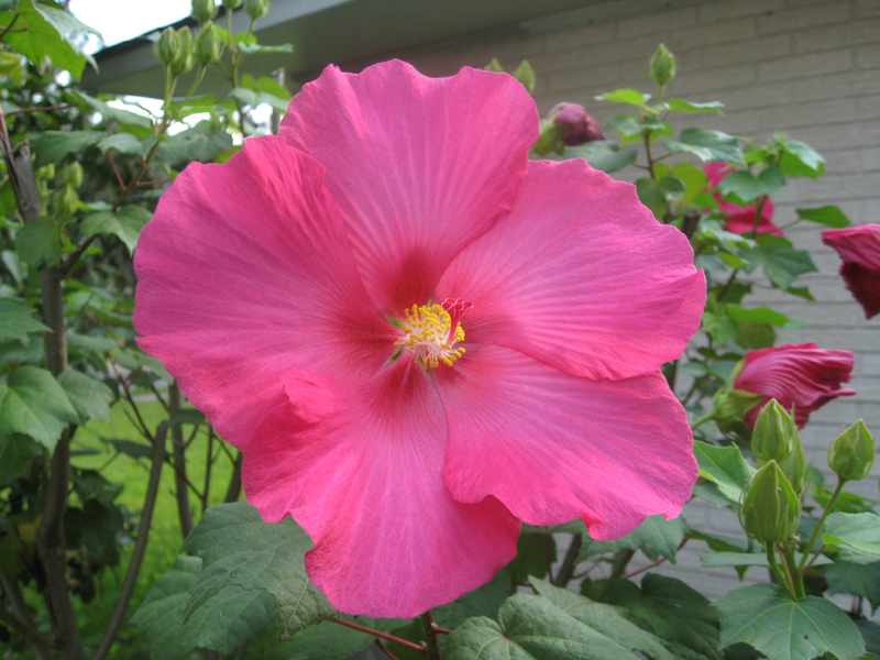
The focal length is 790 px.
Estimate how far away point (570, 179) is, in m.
0.182
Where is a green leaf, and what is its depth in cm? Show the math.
Position in the image: (256, 563)
Edges: (197, 525), (336, 615)
Size in pixels = sqrt((336 - 197)**2 + (615 - 525)**2) = 166 px
Real size ~ 4.1 cm
Depth = focal length * real size / size in pixels = 790 * 4.1 / 166 = 19.5 cm
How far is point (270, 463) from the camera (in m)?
0.158
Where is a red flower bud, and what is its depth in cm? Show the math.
Position in the image: (794, 378)
Edges: (734, 384), (851, 370)
Size in pixels = sqrt((851 - 734)**2 + (384 - 370)**2) = 118 px
Real size ~ 3.8 cm
Depth = focal length * real size / size in pixels = 790 * 3.8 / 118 = 25.4 cm
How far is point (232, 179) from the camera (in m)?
0.164
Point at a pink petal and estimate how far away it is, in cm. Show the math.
Position in the image: (253, 284)
Edges: (244, 143), (246, 438)
Size in pixels = sqrt((246 - 244)**2 + (438 - 143)**2) = 295 px
Real size ~ 6.1 cm
Depth = focal length * real size / size in pixels = 790 * 6.1 / 295 = 16.3 cm
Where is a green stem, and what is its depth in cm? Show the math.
Position in the image: (821, 523)
Edges: (798, 571), (843, 479)
Size in pixels = sqrt((843 - 798)**2 + (571 - 479)**2) = 102 px
Real size ~ 2.9 cm
Depth = focal length * real size / size in pixels = 790 * 2.9 / 102 = 22.5 cm
